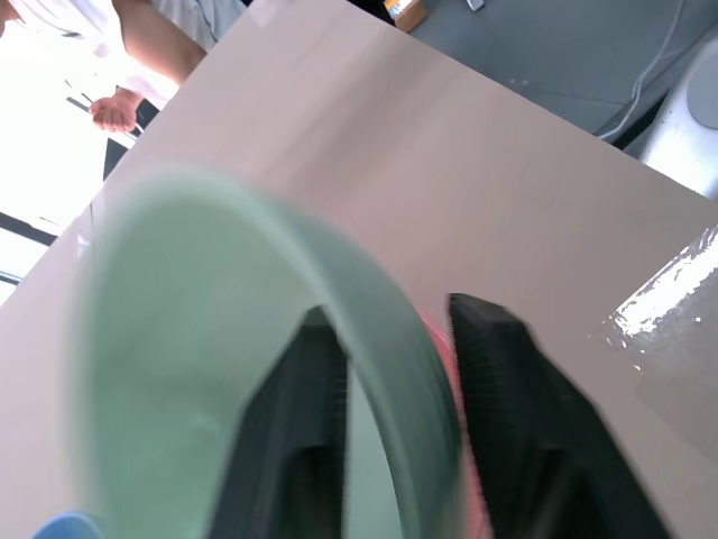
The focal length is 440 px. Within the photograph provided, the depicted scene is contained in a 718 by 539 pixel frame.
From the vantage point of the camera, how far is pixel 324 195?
32.4 cm

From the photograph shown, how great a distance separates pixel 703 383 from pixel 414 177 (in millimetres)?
181

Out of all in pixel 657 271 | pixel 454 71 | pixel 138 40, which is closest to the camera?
pixel 657 271

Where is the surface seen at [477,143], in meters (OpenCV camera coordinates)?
(0.070, -0.076, 0.260)

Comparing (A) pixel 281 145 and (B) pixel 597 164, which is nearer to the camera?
(B) pixel 597 164

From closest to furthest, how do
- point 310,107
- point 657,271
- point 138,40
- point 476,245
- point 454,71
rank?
point 657,271, point 476,245, point 454,71, point 310,107, point 138,40

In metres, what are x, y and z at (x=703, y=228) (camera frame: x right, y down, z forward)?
(0.137, -0.017, 0.173)

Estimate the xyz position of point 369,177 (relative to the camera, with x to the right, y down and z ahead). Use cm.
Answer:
(0.7, -6.4, 30.3)

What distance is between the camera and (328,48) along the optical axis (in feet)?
1.30

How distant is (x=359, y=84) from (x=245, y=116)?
146mm

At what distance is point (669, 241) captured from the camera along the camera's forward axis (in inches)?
7.04

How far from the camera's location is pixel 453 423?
0.261 feet

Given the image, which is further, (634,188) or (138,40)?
(138,40)

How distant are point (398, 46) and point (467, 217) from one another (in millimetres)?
174

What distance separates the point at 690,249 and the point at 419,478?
16.8 cm

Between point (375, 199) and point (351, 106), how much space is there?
98mm

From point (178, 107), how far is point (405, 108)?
1.227ft

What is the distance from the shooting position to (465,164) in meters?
0.26

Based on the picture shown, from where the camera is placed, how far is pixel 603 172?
20.6 centimetres

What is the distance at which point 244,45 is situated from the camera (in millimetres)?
506

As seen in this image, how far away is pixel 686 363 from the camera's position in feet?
0.53

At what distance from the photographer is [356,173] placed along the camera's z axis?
31.4 centimetres
